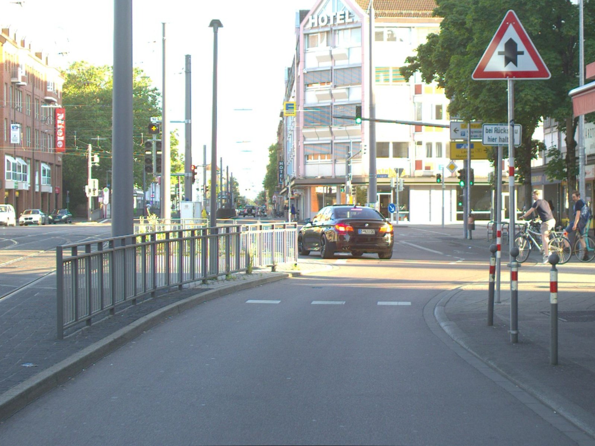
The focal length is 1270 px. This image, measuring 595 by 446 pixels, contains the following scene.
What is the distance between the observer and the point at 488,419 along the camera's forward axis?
29.8 ft

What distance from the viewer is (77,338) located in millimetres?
13305

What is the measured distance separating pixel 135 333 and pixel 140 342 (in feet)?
0.36

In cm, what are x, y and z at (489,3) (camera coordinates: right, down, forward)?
(675, -767, 4480)

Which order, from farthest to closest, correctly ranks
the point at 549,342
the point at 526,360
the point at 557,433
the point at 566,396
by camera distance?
1. the point at 549,342
2. the point at 526,360
3. the point at 566,396
4. the point at 557,433

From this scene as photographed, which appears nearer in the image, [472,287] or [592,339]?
[592,339]

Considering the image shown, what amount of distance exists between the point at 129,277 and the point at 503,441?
8608mm

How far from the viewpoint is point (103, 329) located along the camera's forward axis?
46.6 ft

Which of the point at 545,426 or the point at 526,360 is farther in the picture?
the point at 526,360

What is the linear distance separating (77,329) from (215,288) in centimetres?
766

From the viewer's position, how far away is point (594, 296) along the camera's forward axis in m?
20.7

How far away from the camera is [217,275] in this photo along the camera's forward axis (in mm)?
21647

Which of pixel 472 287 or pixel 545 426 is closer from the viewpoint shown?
pixel 545 426

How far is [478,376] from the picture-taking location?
11.4 meters

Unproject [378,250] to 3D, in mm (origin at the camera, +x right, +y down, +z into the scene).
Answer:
(2139, 730, 33924)

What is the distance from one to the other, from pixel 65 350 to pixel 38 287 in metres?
9.17

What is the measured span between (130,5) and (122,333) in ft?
23.6

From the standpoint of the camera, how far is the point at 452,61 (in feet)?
153

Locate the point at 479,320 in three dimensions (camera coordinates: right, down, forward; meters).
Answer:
(2.38, 1.26, 16.62)

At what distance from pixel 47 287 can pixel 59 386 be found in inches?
437

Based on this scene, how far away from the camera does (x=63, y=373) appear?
34.9ft

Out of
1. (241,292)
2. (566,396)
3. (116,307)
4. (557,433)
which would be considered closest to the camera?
(557,433)

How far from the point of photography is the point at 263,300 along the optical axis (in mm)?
19839
